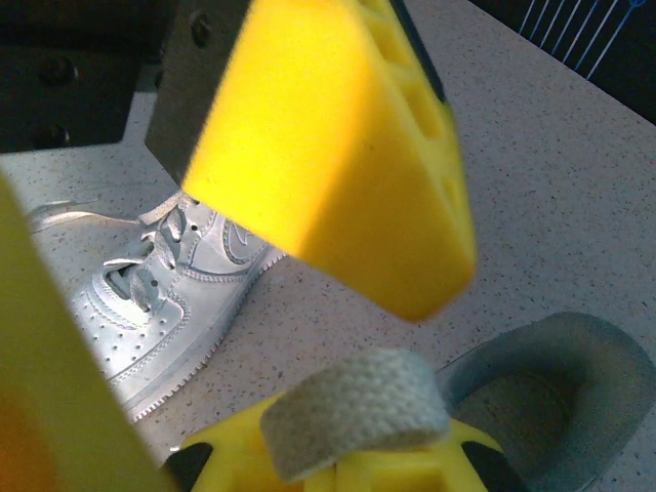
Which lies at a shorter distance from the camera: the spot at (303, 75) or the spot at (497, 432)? The spot at (303, 75)
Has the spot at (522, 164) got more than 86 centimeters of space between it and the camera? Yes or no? No
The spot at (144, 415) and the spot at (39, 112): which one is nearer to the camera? The spot at (39, 112)
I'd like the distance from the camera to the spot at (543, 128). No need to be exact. 41 centimeters
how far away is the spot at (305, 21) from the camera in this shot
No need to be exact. 6 centimeters
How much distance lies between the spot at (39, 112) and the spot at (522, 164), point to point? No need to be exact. 39 centimeters
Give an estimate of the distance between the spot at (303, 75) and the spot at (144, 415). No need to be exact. 26 centimeters
